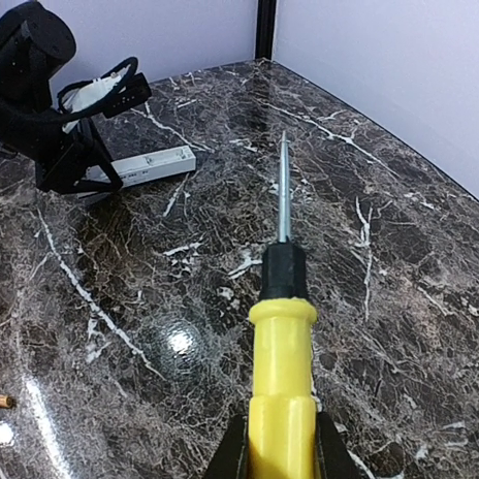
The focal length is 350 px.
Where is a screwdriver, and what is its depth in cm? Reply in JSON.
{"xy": [282, 407], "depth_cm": 7.8}
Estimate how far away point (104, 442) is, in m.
0.223
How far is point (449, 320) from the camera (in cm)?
32.4
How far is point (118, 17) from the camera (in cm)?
51.6
